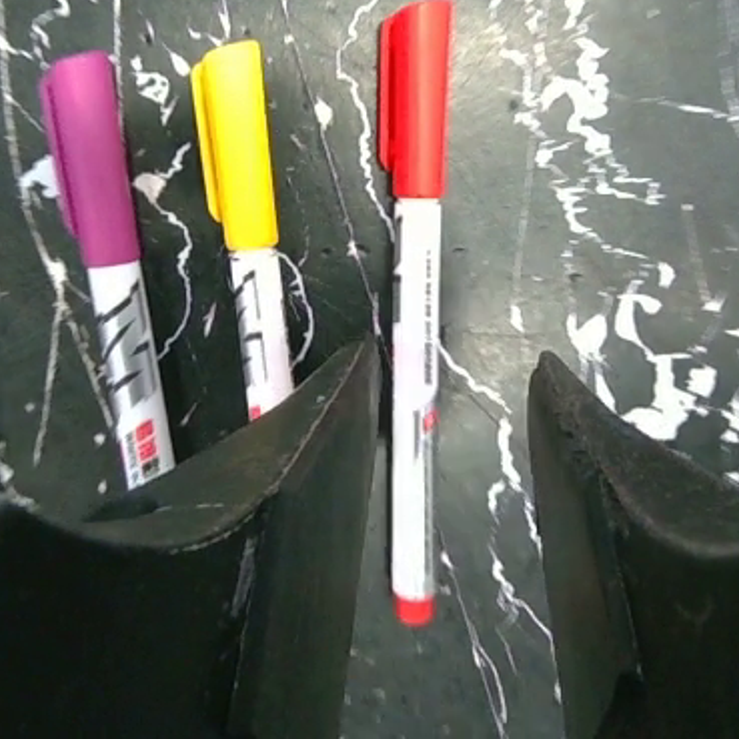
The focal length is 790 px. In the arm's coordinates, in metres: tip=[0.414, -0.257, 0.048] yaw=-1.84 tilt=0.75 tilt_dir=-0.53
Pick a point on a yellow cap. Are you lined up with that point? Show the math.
Yellow cap: at (229, 107)
Where the gripper would land if it went straight down: (422, 329)
Gap right in the image ≈ -0.039 m
Gap up in the image ≈ 0.048 m
Image right, in the arm's axes = (cos(yaw), sin(yaw)) = (cos(-1.84), sin(-1.84)) = (-0.266, -0.964)
Image up, in the arm's axes = (-sin(yaw), cos(yaw)) = (0.964, -0.266)
Move = gap right · image right + gap up · image up = -0.039 · (-0.266, -0.964) + 0.048 · (0.964, -0.266) = (0.057, 0.025) m
Target = tip + move = (0.414, -0.257) + (0.057, 0.025) = (0.471, -0.232) m
Distance to move = √(0.057² + 0.025²) = 0.062 m
Lined up (within 0.02 m)? 0.062 ≥ 0.02, so no
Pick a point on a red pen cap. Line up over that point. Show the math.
Red pen cap: at (417, 33)
Where the gripper would land if it went straight down: (422, 329)
Gap right in the image ≈ -0.002 m
Gap up in the image ≈ 0.063 m
Image right, in the arm's axes = (cos(yaw), sin(yaw)) = (cos(-1.84), sin(-1.84)) = (-0.266, -0.964)
Image up, in the arm's axes = (-sin(yaw), cos(yaw)) = (0.964, -0.266)
Move = gap right · image right + gap up · image up = -0.002 · (-0.266, -0.964) + 0.063 · (0.964, -0.266) = (0.061, -0.015) m
Target = tip + move = (0.414, -0.257) + (0.061, -0.015) = (0.475, -0.272) m
Distance to move = √(0.061² + (-0.015)²) = 0.063 m
Already lined up (within 0.02 m)? 0.063 ≥ 0.02, so no
